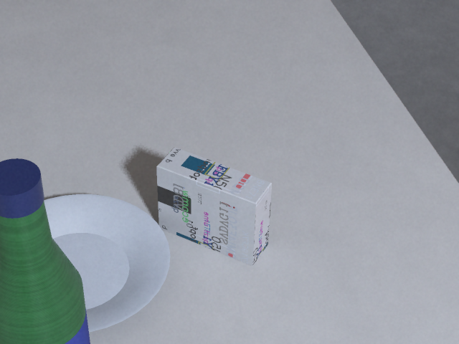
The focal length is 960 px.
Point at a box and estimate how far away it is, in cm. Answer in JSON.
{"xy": [214, 205], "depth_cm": 76.5}
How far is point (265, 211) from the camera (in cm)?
76.9
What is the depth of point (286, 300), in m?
0.761
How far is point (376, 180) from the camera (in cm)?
86.9
